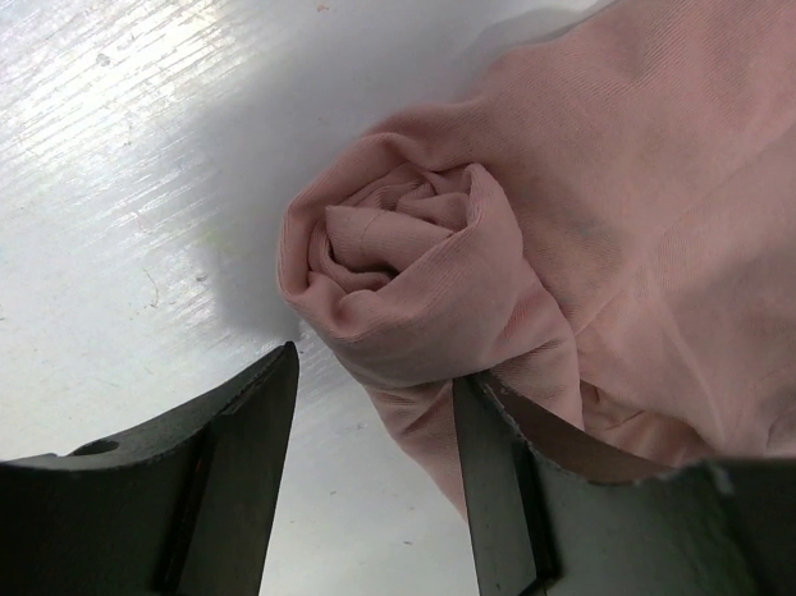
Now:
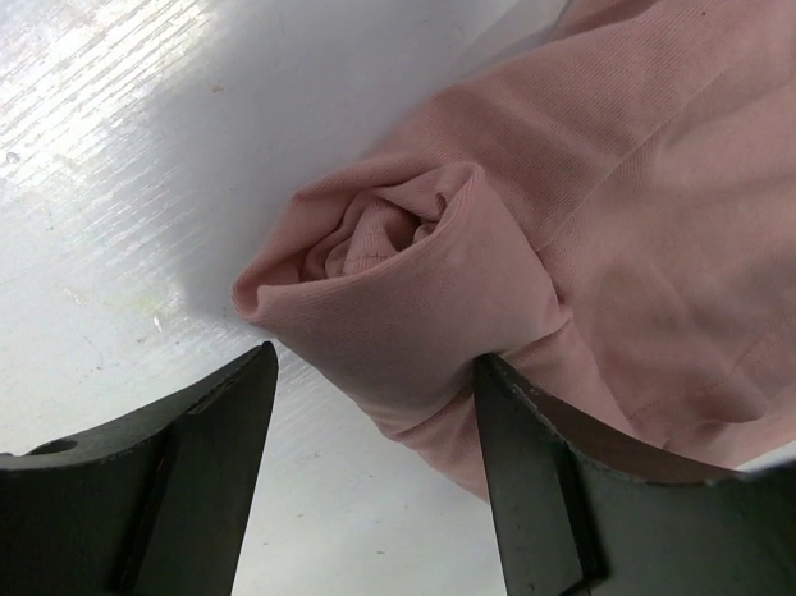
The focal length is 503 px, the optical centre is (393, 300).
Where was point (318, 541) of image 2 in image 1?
[345, 523]
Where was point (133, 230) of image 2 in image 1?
[213, 154]
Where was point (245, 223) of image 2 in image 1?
[326, 158]
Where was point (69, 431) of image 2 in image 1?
[111, 374]
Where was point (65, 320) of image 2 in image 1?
[127, 247]
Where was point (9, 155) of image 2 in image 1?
[100, 57]
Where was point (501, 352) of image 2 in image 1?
moved
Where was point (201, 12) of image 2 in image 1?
out of view
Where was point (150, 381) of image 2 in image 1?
[202, 326]
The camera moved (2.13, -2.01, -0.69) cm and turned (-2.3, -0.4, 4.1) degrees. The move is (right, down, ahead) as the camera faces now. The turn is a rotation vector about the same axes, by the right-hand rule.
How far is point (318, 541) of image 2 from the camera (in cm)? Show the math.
In image 1: (345, 523)
Lens distortion: small
Without the rotation = (345, 523) rotated by (2.3, 0.4, -4.1) degrees = (364, 502)
Shift in x = 364 - 318 = 46 px
Pixels from centre = 364 - 393 = -29 px
Depth = (focal length × move right - pixels from centre × move ahead) / shift = (503 × 2.13 - (-29) × (-0.69)) / 46 = (1071.39 - 20.01) / 46 = 1051.38 / 46 = 22.9 cm
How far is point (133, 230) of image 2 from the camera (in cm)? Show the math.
In image 1: (213, 154)
Lens distortion: small
Without the rotation = (213, 154) rotated by (2.3, 0.4, -4.1) degrees = (204, 146)
Shift in y = 146 - 230 = -84 px
Pixels from centre = 146 - 300 = -154 px
Depth = (focal length × move down - pixels from centre × move ahead) / shift = (503 × (-2.01) - (-154) × (-0.69)) / (-84) = (-1011.03 - 106.26) / (-84) = -1117.29 / (-84) = 13.3 cm
